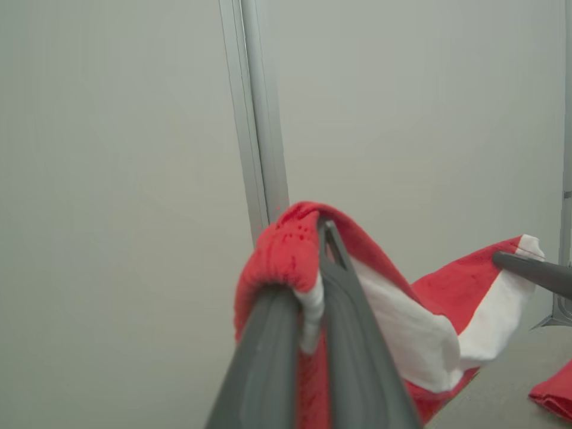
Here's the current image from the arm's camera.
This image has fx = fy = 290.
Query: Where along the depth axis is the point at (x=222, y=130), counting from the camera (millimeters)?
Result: 410 mm
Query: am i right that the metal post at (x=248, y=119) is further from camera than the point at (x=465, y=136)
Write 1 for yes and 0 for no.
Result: 0
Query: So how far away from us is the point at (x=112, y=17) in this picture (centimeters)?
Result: 34.3 cm
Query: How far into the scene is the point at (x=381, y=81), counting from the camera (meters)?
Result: 0.501 m
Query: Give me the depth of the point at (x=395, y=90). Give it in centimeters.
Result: 51.6 cm
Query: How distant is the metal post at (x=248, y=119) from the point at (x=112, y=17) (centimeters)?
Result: 19.1 cm
